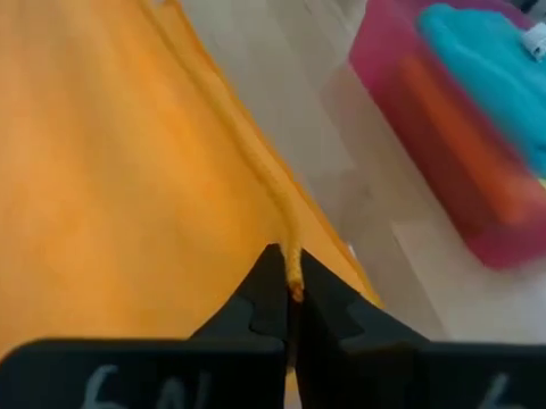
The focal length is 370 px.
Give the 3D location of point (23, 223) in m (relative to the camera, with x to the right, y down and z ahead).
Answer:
(-0.124, 0.009, 0.175)

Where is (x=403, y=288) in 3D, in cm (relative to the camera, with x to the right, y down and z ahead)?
(8.2, 5.3, 23.9)

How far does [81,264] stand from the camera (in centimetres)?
17.3

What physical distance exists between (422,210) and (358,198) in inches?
2.16

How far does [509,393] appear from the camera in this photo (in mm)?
38

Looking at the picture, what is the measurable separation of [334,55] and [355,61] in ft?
0.100

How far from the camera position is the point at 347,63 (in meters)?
0.373

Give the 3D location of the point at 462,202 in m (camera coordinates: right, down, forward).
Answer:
(0.133, -0.001, 0.268)

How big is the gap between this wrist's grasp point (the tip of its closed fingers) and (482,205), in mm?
199

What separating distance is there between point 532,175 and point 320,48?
0.222 metres

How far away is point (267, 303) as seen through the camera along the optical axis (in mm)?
71

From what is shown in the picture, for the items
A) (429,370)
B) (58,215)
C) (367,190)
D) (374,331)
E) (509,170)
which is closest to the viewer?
(429,370)

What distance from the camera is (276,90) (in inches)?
12.17

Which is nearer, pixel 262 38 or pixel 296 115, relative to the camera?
pixel 296 115

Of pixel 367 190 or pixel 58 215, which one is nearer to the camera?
pixel 58 215

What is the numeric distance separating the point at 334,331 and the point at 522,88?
26.8cm

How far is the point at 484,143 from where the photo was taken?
0.819 ft

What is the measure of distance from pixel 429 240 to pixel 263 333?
0.239 meters

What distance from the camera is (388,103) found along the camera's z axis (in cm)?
32.1

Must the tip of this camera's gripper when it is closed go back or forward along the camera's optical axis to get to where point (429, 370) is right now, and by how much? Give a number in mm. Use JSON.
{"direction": "back", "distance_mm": 74}

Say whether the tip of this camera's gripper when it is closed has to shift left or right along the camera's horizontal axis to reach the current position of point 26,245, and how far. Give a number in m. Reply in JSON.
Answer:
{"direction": "left", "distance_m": 0.122}

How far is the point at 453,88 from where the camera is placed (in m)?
0.263

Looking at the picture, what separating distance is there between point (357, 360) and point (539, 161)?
0.252 m

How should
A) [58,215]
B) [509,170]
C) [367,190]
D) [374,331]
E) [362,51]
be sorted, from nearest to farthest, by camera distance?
[374,331], [58,215], [509,170], [367,190], [362,51]

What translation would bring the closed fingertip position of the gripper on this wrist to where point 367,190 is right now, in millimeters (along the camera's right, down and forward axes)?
(66, -29, 169)

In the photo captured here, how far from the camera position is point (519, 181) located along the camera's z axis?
240 mm

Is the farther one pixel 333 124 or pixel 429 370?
pixel 333 124
